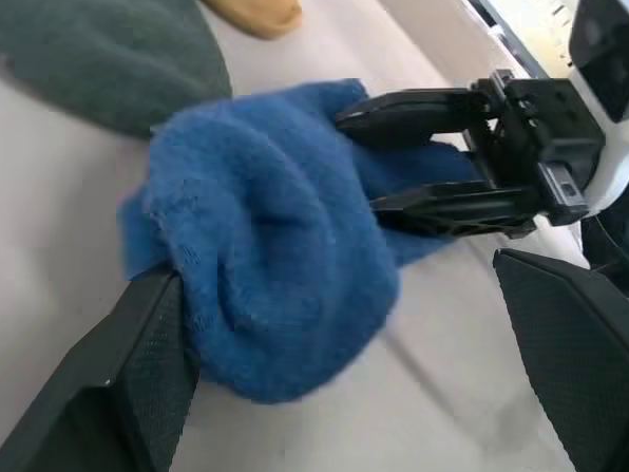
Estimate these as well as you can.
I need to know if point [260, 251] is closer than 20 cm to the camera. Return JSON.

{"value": true}

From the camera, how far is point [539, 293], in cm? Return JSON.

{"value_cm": 8.2}

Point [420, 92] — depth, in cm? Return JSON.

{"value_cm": 18.0}

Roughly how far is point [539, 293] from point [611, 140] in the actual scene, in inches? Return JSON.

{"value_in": 4.6}

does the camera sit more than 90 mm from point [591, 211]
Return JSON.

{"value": true}

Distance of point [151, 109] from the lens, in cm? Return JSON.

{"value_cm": 12.2}

